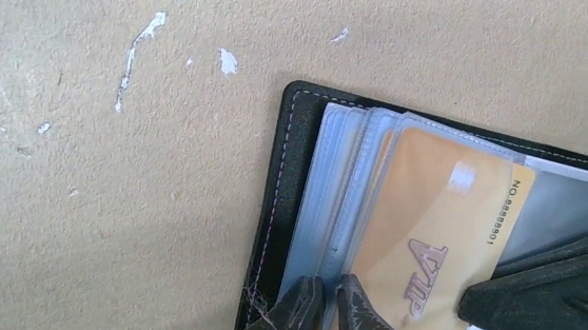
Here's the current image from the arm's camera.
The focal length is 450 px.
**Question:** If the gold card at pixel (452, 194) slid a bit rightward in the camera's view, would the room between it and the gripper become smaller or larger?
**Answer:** larger

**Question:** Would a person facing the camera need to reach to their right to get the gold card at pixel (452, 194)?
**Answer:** no

